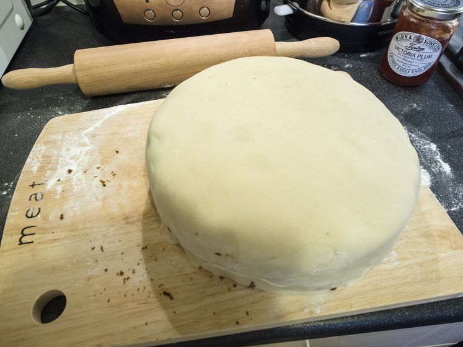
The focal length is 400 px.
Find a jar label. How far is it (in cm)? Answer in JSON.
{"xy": [412, 53], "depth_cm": 44.3}
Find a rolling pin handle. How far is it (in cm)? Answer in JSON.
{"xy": [307, 48], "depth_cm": 47.1}
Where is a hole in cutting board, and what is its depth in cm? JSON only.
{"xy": [49, 307], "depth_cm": 33.0}
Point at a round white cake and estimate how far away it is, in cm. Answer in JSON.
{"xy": [280, 174], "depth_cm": 28.5}
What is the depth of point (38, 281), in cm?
32.6
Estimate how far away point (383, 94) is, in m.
0.488
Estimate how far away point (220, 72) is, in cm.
35.2
